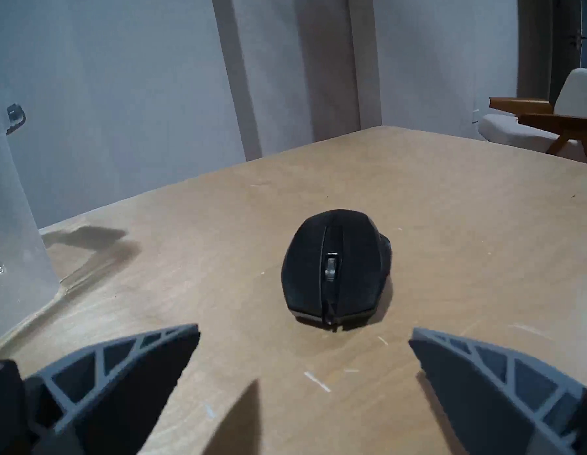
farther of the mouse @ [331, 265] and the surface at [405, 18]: the surface at [405, 18]
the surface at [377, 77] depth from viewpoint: 161.3 cm
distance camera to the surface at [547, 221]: 23.4 cm
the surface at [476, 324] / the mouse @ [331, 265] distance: 8.4 cm
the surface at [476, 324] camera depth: 15.9 cm
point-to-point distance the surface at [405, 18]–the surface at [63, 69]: 160.5 cm
